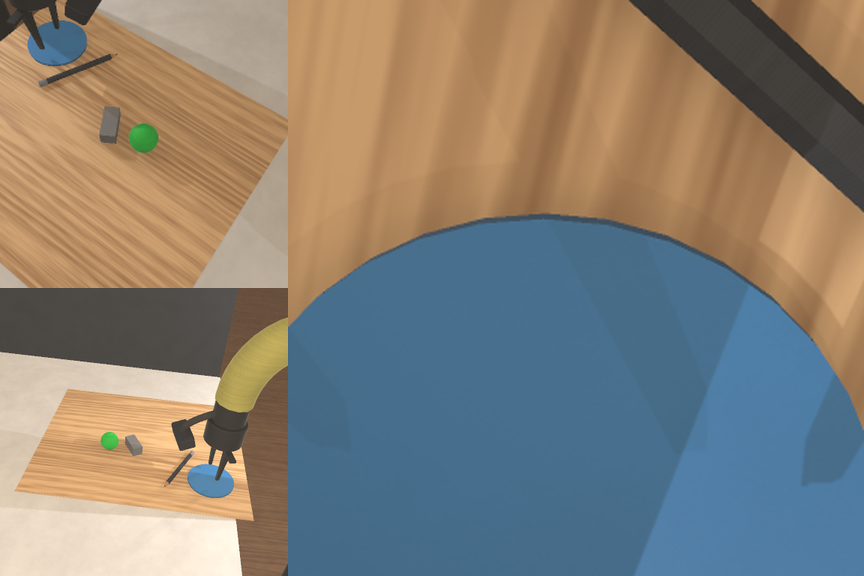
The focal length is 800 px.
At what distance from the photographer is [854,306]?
117mm

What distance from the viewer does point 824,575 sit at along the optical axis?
0.412 ft

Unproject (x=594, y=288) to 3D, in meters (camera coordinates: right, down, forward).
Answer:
(0.003, 0.000, 0.114)

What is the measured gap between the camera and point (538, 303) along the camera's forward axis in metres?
0.115

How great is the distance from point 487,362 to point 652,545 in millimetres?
39

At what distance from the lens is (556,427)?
0.120 meters

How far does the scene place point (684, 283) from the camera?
0.113 m

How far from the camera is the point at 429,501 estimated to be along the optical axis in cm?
12.5

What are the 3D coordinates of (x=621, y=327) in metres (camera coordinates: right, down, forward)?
(0.006, 0.006, 0.115)

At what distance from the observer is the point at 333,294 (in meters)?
0.115

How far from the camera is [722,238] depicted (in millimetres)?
115

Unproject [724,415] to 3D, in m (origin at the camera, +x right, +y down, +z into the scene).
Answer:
(0.022, 0.019, 0.118)

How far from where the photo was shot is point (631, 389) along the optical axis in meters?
0.118
